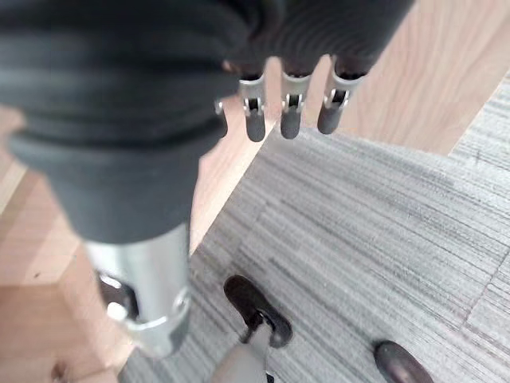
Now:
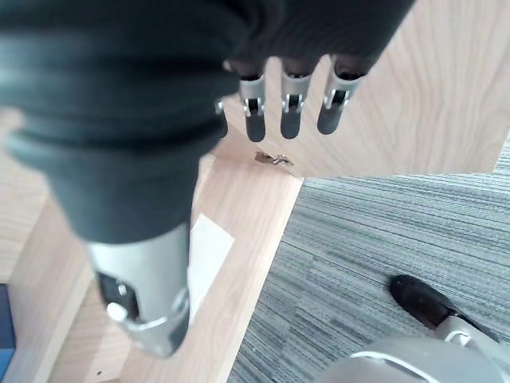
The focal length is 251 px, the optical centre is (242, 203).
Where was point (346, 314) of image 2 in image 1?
[282, 256]
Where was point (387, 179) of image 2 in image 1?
[353, 142]
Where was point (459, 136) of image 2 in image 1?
[429, 111]
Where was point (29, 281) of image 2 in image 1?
out of view
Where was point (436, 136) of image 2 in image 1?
[408, 106]
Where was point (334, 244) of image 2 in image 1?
[288, 194]
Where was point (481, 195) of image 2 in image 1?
[430, 174]
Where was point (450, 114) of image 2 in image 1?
[428, 85]
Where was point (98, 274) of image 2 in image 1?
on the gripper
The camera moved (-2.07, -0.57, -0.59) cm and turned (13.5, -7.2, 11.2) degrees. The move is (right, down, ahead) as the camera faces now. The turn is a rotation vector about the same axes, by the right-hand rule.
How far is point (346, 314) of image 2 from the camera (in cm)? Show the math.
Same point in image 1: (282, 256)
Lens distortion: small
With the camera's turn undone = (282, 256) rotated by (-13.5, 7.2, -11.2) degrees = (337, 311)
Disparity in x = 337 - 346 = -9 px, too small to triangulate
Depth by eye ≈ 55.7 cm
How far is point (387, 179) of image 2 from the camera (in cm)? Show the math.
Same point in image 1: (353, 142)
Lens distortion: small
With the camera's turn undone = (353, 142) rotated by (-13.5, 7.2, -11.2) degrees = (379, 176)
Disparity in x = 379 - 387 = -8 px, too small to triangulate
Depth by eye ≈ 60.4 cm
